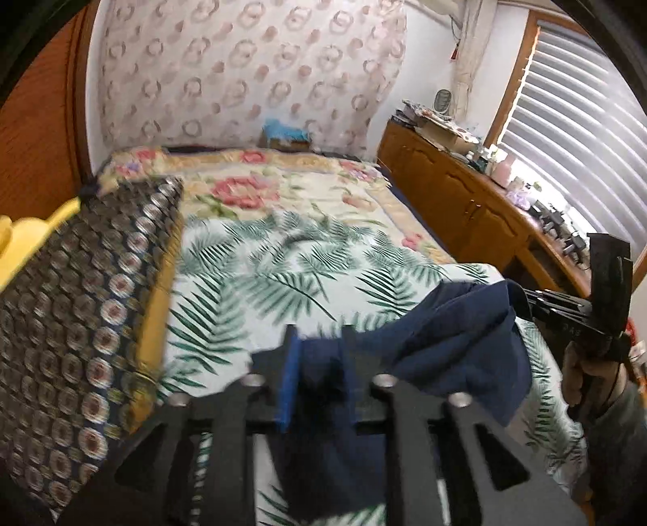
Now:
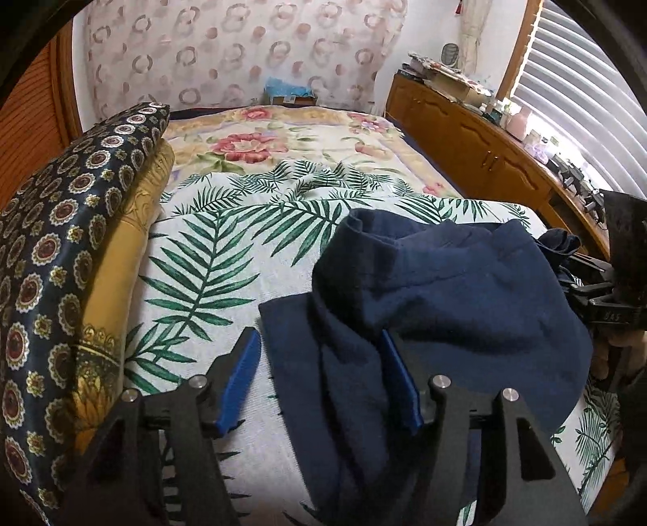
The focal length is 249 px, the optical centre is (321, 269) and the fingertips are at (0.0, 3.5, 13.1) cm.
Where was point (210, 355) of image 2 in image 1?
[216, 384]
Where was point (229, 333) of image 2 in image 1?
[229, 371]
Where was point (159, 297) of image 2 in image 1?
[178, 340]
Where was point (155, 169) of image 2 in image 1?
[172, 240]
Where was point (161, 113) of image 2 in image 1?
[178, 193]
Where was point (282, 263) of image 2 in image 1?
[267, 324]
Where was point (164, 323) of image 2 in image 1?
[182, 359]
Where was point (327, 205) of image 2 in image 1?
[302, 279]
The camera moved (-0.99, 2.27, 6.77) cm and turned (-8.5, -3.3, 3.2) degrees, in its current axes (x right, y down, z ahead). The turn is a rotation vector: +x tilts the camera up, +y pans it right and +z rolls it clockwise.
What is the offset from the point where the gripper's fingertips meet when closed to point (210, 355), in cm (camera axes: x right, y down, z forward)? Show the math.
Same point in image 1: (216, 384)
Lens distortion: too large to triangulate
Estimated depth: about 11.4 cm
Right of the camera: about -5.7 cm
Down from the camera: about 4.4 cm
From the fingertips = (right, down, depth) - fingertips = (-5.7, 4.4, 11.4) - (0.0, 3.5, 13.1) = (-5.7, 0.9, -1.7) cm
Between the fingers? no
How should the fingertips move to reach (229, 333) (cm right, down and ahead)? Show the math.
Same point in image 1: (229, 371)
Lens distortion: too large to triangulate
Estimated depth: about 12.3 cm
Right of the camera: about -4.9 cm
Down from the camera: about 3.4 cm
From the fingertips = (right, down, depth) - fingertips = (-4.9, 3.4, 12.3) - (0.0, 3.5, 13.1) = (-4.9, -0.1, -0.8) cm
Between the fingers? maybe
